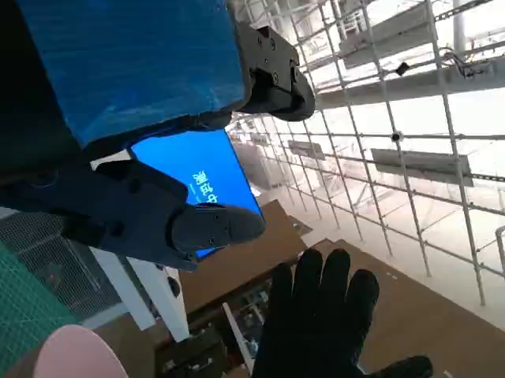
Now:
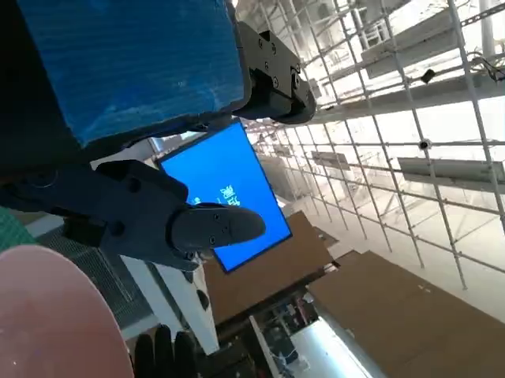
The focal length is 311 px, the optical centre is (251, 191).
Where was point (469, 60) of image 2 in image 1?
[441, 55]
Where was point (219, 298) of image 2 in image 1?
[191, 285]
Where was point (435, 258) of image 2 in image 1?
[402, 247]
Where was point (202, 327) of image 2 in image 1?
[173, 315]
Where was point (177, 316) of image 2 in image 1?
[147, 304]
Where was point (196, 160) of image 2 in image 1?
[167, 144]
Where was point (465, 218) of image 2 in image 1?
[432, 209]
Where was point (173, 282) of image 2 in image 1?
[145, 271]
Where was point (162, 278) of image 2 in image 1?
[131, 266]
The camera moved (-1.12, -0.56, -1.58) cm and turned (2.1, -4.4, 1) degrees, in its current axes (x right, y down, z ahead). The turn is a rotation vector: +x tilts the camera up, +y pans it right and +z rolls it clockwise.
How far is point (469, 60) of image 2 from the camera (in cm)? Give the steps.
Match in image 1: (441, 55)
Lens distortion: small
With the camera's turn undone = (441, 55) rotated by (-2.1, 4.4, -1) degrees = (470, 58)
Shift in y = 58 - 60 = -2 px, too small to triangulate
Depth ≈ 229.7 cm
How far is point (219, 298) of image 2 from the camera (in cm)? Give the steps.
Match in image 1: (191, 285)
Lens distortion: small
With the camera's turn undone = (191, 285) rotated by (-2.1, 4.4, -1) degrees = (217, 297)
Shift in x = 217 - 219 = -2 px, too small to triangulate
Depth ≈ 355.3 cm
